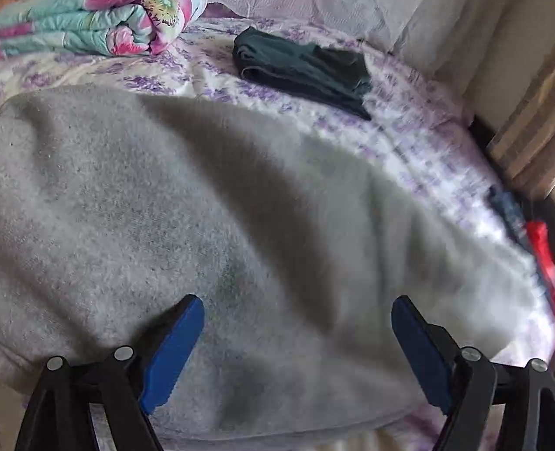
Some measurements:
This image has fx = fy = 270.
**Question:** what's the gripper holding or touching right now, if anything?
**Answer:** nothing gripped, jaws open

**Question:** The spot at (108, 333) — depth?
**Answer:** 7.8 centimeters.

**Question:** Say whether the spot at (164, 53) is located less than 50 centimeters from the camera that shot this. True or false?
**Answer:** True.

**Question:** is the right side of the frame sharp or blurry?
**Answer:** The right side looks blurry.

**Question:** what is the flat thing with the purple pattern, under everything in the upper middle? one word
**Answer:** bedsheet

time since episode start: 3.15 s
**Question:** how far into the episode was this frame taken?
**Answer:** 3.15 s

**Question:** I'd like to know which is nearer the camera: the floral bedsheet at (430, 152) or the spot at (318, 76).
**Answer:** The spot at (318, 76).

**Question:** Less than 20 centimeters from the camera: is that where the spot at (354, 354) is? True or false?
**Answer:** True.

